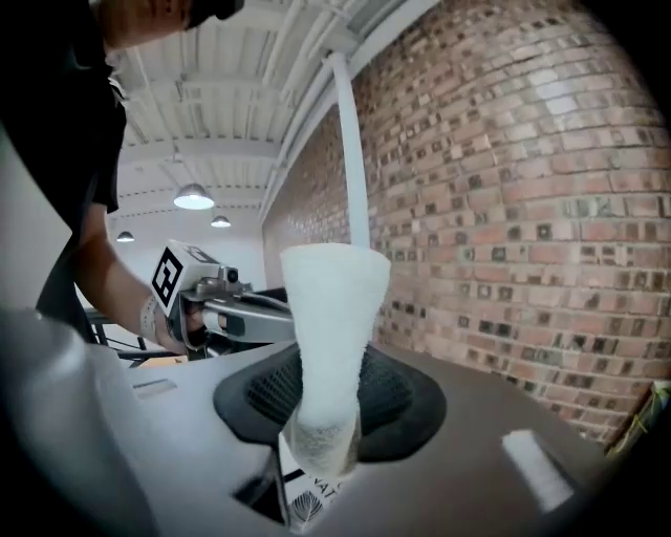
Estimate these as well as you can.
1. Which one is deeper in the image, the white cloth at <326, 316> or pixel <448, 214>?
pixel <448, 214>
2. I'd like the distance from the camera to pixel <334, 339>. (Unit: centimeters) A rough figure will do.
8
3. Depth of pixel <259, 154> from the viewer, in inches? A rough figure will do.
74
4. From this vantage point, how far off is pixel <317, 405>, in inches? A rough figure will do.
3
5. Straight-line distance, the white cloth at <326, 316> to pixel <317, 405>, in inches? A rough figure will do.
2
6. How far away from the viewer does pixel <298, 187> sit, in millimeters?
1767
